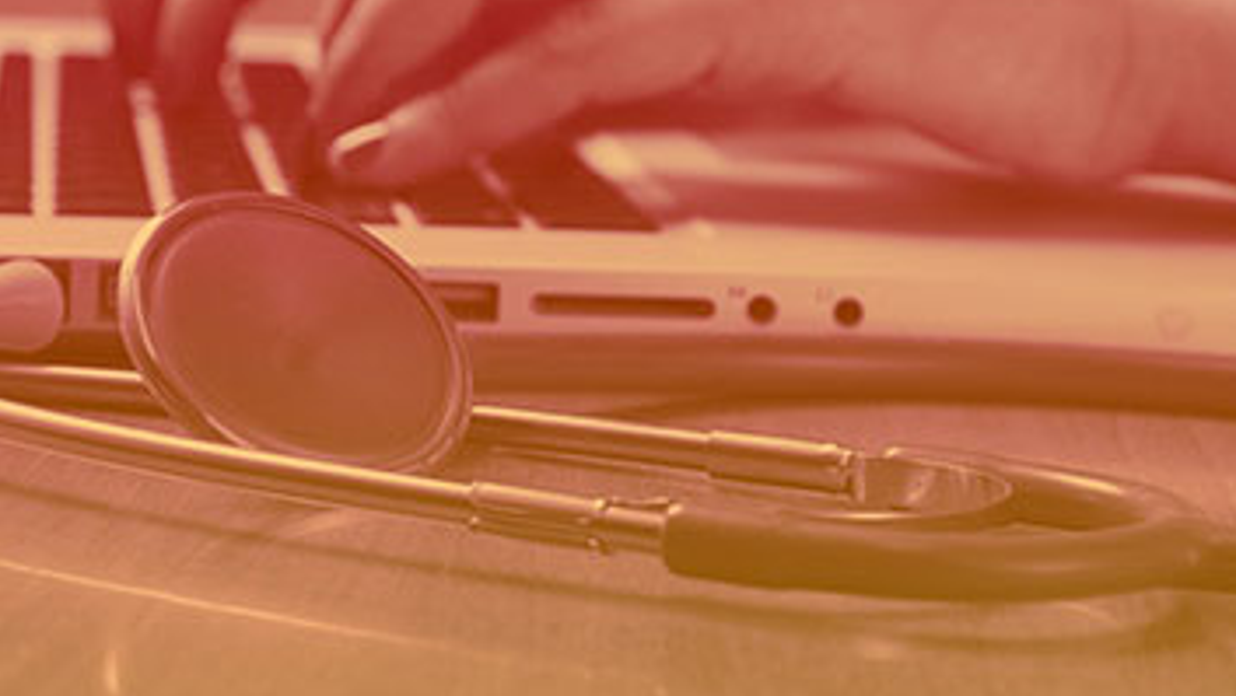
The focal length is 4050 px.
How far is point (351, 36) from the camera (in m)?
0.628
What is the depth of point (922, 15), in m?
0.621
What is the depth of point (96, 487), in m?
0.487
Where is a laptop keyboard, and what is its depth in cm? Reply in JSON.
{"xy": [232, 159], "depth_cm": 65.2}
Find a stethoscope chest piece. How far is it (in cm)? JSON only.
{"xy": [292, 334], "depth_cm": 49.8}
